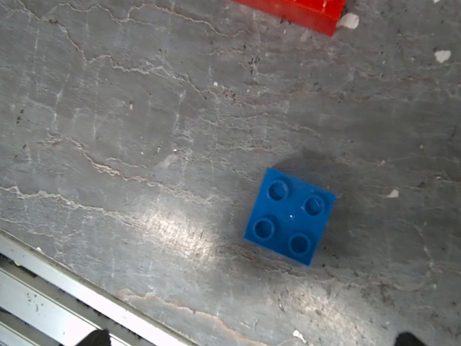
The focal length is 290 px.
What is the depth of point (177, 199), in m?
0.17
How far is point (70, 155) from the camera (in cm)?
17.6
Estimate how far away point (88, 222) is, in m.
0.18
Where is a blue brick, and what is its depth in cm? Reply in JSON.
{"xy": [292, 206], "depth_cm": 12.3}
